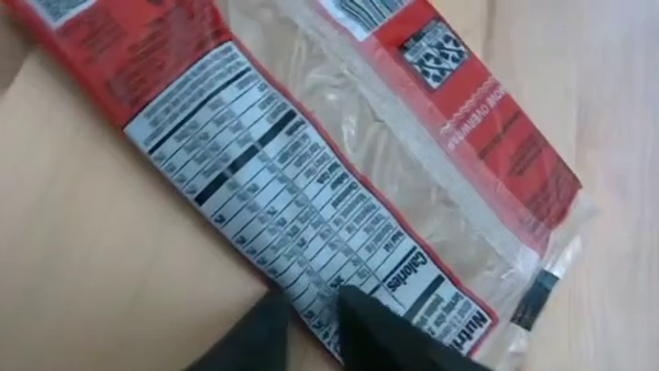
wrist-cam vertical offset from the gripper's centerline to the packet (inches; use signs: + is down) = -1.0
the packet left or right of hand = right
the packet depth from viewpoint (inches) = 4.1
